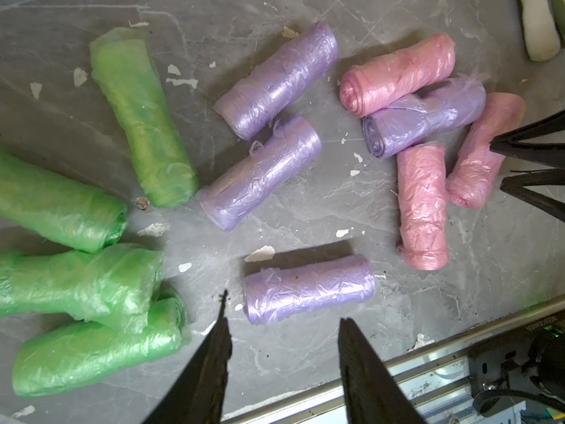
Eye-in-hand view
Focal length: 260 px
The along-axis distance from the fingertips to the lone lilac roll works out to 0.084 m.
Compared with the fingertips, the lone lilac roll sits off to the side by 0.022 m to the right.
